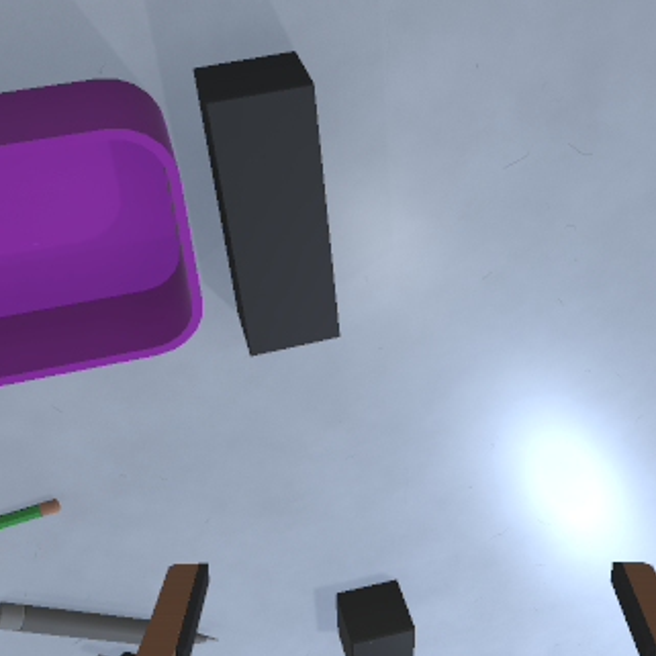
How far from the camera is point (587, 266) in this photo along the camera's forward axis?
549 millimetres

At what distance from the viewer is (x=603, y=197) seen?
524 millimetres

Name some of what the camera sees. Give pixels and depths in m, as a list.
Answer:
- marker (74,624): 0.598 m
- block (270,199): 0.436 m

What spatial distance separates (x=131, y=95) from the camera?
0.42 meters

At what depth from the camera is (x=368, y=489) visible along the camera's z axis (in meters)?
0.61

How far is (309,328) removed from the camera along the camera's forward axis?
48.1 centimetres

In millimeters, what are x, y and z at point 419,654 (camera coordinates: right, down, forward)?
(68, 242, 726)

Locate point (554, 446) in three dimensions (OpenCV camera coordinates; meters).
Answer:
(0.144, 0.076, 0.629)

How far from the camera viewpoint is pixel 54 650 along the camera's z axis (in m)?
0.63

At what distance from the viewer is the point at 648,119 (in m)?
0.50

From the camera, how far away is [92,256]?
471 millimetres
